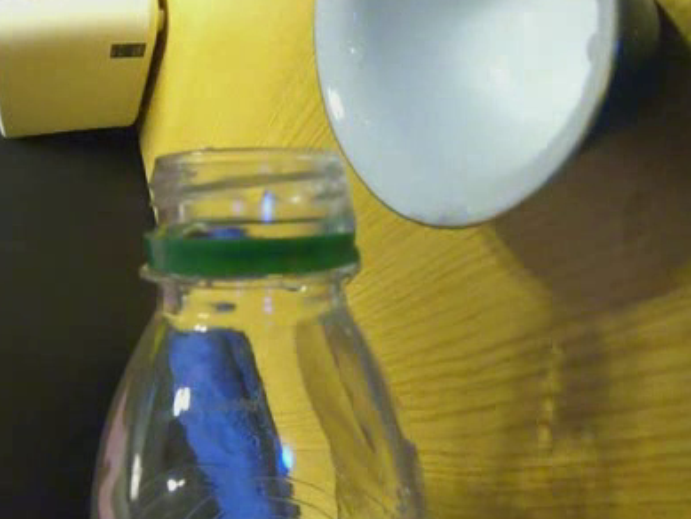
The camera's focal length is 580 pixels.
Operator: Please tell me the depth of the open teacup at pixel (468, 25) as seen from the camera. Reply in plain English.
Robot: Seen from the camera, the open teacup at pixel (468, 25) lies at a depth of 11.5 centimetres.
Operator: Please tell me the depth of the surface at (563, 351) as seen from the camera. Reply in plain English.
Robot: Seen from the camera, the surface at (563, 351) lies at a depth of 16.7 centimetres.
Operator: Please tell me the depth of the surface at (606, 468) as seen from the camera. Reply in plain English.
Robot: Seen from the camera, the surface at (606, 468) lies at a depth of 15.4 centimetres.
Operator: Please tell me the depth of the surface at (317, 251) as seen from the camera. Reply in plain English.
Robot: Seen from the camera, the surface at (317, 251) lies at a depth of 8.7 centimetres.
Operator: Please tell me the depth of the surface at (47, 215) as seen from the camera. Reply in plain English.
Robot: Seen from the camera, the surface at (47, 215) lies at a depth of 49.0 centimetres.
Operator: Please tell me the depth of the surface at (20, 203) as seen from the camera. Reply in plain English.
Robot: Seen from the camera, the surface at (20, 203) lies at a depth of 47.9 centimetres.
